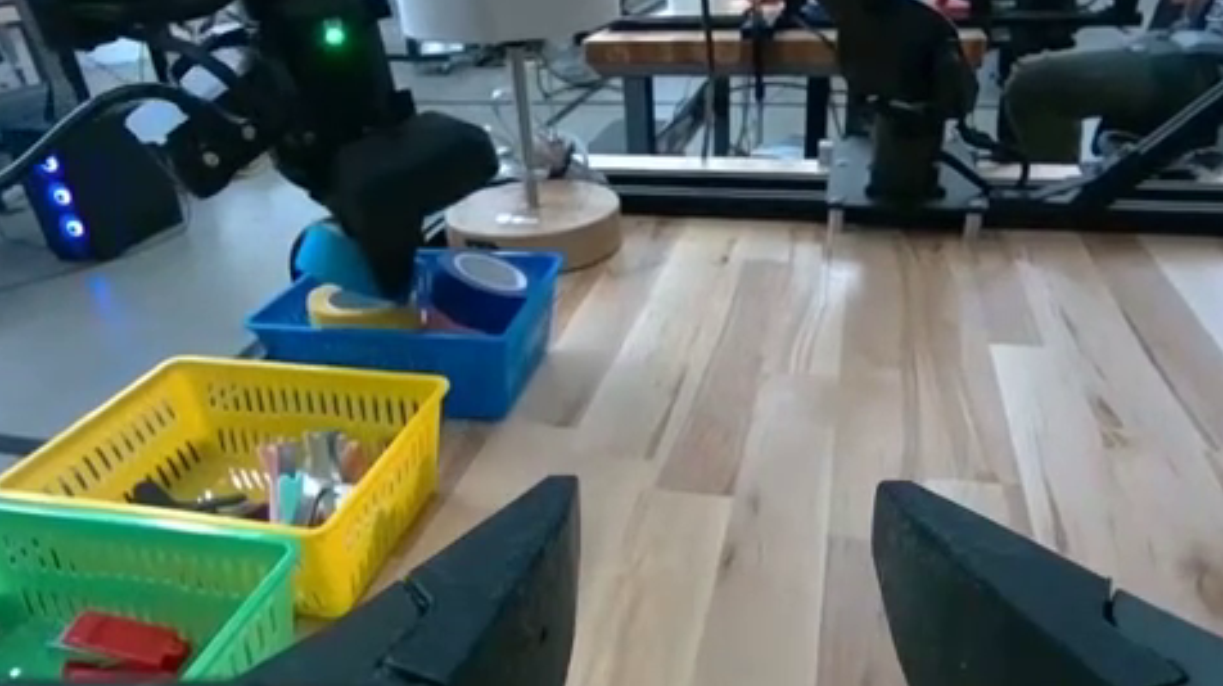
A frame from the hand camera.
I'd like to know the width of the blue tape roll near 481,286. about 50 mm
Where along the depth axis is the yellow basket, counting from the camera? about 410 mm
